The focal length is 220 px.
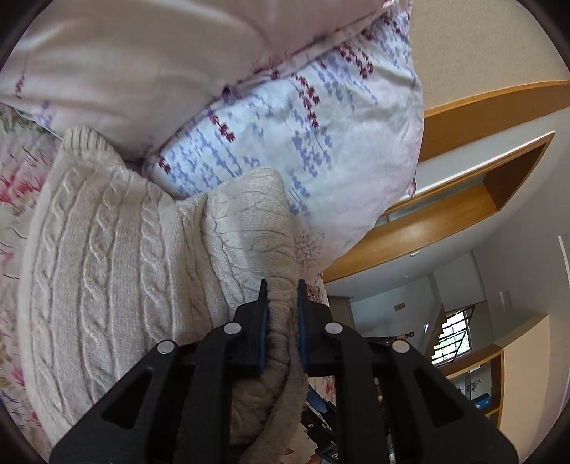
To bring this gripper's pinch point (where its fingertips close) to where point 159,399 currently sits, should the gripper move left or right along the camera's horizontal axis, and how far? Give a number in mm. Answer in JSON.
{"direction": "left", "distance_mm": 34}

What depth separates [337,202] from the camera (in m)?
0.287

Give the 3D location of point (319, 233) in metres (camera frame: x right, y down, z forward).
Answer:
(0.052, 0.001, 0.312)

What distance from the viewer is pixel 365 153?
261 mm

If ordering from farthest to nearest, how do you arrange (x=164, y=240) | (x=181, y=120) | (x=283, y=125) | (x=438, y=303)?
(x=438, y=303), (x=283, y=125), (x=181, y=120), (x=164, y=240)

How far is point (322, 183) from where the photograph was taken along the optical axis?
25.6 centimetres

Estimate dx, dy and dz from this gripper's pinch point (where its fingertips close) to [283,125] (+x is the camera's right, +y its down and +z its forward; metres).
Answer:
(0.000, -0.137, 0.060)

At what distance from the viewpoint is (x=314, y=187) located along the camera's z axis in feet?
0.830

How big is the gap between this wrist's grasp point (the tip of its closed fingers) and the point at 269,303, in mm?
31

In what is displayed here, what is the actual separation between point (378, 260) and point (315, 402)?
1.449 metres

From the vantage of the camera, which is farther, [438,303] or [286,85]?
[438,303]

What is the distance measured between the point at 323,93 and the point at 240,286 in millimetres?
191

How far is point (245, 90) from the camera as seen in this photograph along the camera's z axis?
0.572 ft

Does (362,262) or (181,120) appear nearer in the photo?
(181,120)

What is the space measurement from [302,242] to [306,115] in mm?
172

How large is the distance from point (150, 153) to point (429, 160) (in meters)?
0.601

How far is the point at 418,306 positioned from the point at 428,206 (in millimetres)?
3765

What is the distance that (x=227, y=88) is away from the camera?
16.3cm

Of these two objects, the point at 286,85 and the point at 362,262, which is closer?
the point at 286,85

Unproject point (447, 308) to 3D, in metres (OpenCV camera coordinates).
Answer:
(3.591, 1.660, 3.609)

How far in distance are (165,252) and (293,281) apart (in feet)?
0.238

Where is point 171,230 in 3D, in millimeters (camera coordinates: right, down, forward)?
(-66, -1, 117)

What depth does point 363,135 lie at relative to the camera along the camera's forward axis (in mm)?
242

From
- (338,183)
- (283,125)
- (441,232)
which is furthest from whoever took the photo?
(441,232)

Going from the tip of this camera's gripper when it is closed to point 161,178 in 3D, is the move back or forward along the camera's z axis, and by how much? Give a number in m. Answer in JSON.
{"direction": "forward", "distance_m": 0.053}

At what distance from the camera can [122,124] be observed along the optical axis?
121 millimetres

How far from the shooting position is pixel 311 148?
0.720ft
